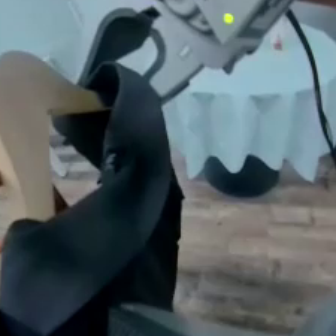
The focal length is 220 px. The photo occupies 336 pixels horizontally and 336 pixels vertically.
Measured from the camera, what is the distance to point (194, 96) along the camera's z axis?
80.3 centimetres

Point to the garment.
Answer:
(93, 270)

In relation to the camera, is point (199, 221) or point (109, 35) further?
point (199, 221)

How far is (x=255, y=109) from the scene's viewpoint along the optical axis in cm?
75.5

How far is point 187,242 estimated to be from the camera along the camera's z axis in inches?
46.45

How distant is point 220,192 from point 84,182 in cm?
91.8

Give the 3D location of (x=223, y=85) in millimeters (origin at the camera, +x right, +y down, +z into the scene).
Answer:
(183, -255, 771)

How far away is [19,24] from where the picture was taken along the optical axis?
1.327 meters

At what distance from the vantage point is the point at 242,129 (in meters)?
0.796

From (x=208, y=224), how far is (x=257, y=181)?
348mm

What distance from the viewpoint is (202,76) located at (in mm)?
832

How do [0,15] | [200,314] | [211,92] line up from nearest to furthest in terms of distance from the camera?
[211,92]
[200,314]
[0,15]

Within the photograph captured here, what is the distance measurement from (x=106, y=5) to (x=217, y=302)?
1.713 metres

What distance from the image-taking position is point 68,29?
1392mm

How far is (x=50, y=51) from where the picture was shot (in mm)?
1508

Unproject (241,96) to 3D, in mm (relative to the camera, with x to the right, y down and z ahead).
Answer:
(223, -208, 726)

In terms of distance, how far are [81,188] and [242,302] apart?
1.213 meters

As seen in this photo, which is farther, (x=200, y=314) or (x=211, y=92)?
(x=200, y=314)
